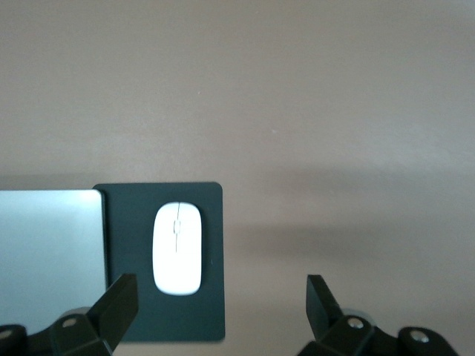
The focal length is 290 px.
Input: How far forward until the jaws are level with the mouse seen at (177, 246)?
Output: 17.8 centimeters
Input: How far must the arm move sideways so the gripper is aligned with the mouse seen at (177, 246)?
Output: 6.5 centimeters to the left
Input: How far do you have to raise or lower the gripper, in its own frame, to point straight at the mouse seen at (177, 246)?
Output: 3.2 centimeters down
